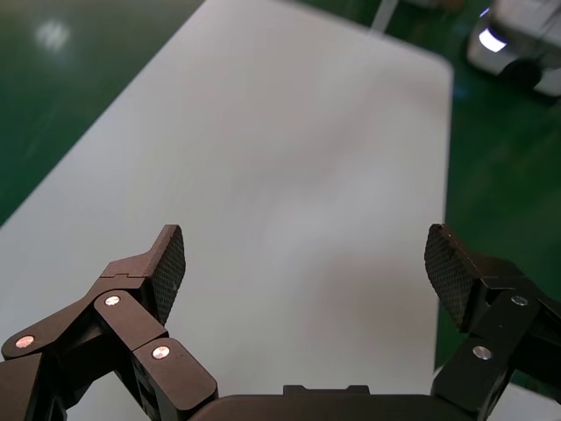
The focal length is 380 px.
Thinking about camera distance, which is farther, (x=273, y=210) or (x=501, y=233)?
(x=501, y=233)

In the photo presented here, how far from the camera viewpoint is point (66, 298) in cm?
42.6

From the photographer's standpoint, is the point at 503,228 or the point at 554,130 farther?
the point at 554,130

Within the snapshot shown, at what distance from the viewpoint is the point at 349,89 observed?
0.787m

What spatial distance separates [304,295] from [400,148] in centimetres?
37.6

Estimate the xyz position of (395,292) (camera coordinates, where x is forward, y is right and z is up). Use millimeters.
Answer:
(570, 172, -122)

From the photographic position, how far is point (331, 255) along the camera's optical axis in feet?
1.861

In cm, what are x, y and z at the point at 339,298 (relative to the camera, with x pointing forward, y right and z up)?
(53.5, 8.3, -12.4)

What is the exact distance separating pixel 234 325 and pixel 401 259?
289mm

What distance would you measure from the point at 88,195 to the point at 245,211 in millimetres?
214

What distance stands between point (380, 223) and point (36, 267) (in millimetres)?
491

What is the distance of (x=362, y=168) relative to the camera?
0.681 metres

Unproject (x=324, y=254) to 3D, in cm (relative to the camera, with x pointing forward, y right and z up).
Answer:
(56.5, 6.5, -6.5)

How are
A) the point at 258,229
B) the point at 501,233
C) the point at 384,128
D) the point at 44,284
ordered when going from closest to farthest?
the point at 44,284 < the point at 258,229 < the point at 384,128 < the point at 501,233

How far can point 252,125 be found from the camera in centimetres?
65.3

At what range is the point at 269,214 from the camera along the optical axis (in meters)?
0.571

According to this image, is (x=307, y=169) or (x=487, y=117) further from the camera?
(x=487, y=117)

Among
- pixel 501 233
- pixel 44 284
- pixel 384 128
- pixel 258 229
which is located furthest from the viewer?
pixel 501 233

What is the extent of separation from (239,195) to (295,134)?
0.574ft

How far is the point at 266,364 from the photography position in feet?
1.505

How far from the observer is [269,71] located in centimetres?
74.1

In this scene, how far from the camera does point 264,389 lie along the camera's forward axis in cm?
44.2

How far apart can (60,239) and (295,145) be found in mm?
388
